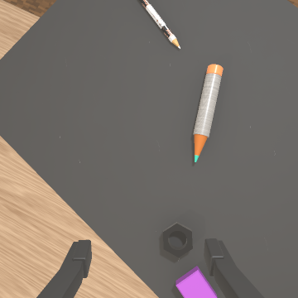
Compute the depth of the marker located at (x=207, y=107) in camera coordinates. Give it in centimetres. 34.1 cm, roughly.
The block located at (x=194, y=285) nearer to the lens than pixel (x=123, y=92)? Yes
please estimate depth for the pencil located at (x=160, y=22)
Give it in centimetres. The pencil located at (x=160, y=22) sits about 37.2 cm away.
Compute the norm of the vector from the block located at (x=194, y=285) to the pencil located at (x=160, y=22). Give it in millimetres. It comes to 312 mm.
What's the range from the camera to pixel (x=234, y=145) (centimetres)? It's about 35.0 cm away.
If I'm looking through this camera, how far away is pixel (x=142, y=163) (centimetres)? Depth: 35.9 cm.
